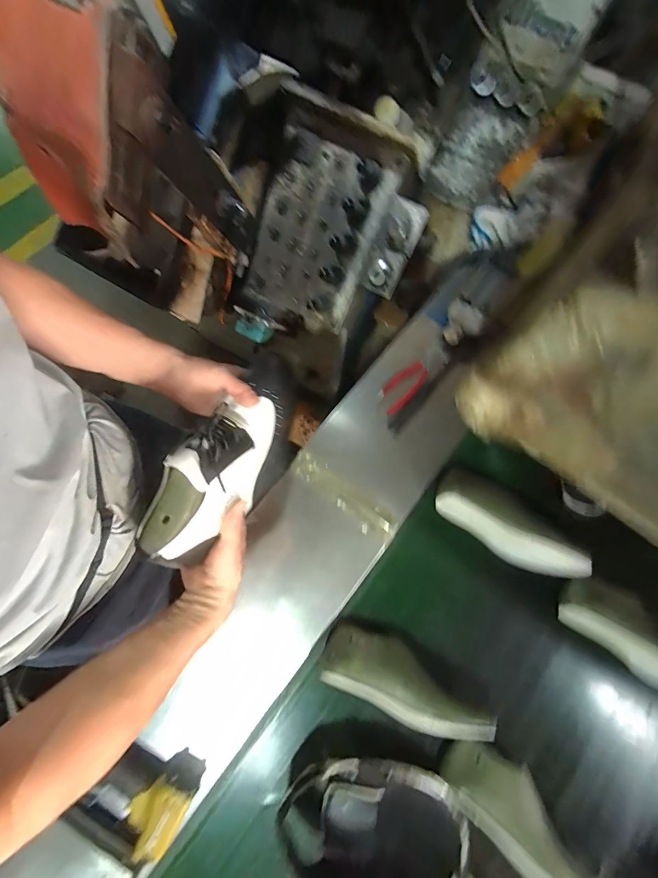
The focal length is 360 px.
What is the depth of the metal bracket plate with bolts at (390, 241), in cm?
69.3
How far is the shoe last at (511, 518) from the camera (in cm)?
63.5
